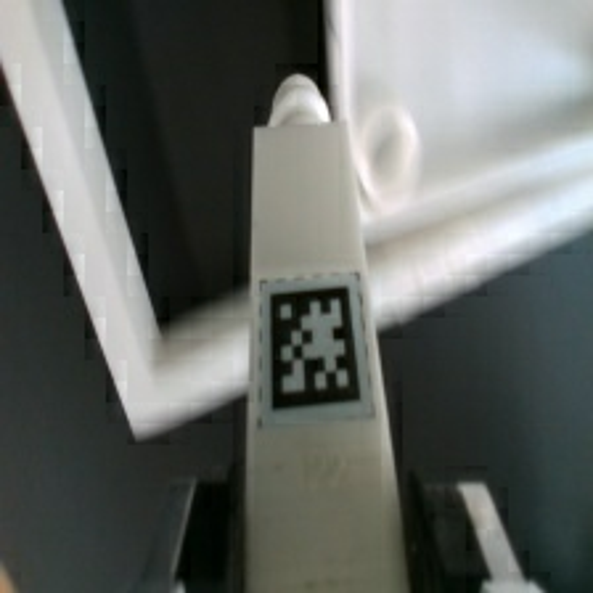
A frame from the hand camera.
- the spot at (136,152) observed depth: 24.5cm
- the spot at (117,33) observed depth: 22.6cm
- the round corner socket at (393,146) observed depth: 24.9cm
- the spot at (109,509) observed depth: 32.4cm
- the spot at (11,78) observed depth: 19.5cm
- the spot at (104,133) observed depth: 24.0cm
